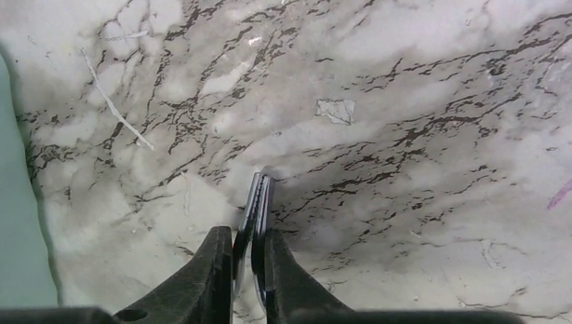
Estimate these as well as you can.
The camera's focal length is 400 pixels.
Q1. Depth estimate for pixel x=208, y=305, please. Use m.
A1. 0.078 m

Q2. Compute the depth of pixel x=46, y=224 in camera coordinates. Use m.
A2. 0.194 m

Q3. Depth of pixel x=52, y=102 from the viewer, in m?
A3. 0.159 m

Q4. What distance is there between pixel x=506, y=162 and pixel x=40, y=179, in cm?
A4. 18.7 cm

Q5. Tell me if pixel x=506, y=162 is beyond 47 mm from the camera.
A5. yes

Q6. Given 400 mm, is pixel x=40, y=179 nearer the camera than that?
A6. yes

